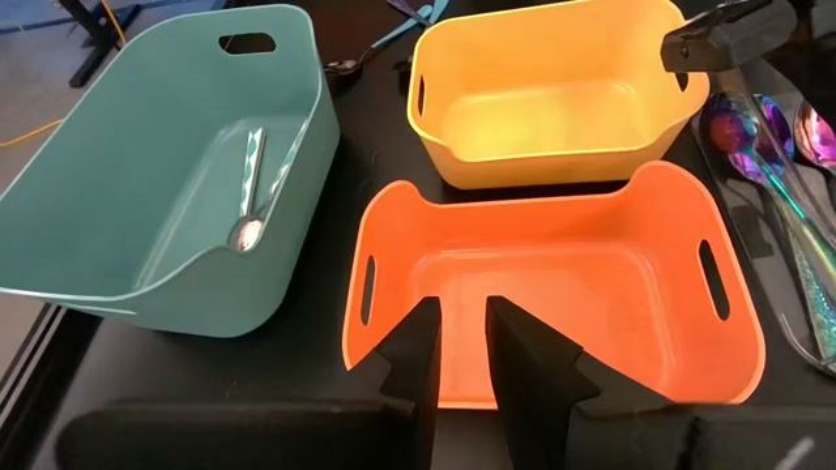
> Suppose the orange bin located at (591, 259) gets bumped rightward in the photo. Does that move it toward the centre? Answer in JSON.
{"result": "no"}
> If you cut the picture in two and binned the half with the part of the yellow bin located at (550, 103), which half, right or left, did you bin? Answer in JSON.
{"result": "right"}
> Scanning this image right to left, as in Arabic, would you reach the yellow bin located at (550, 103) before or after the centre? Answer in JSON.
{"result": "before"}
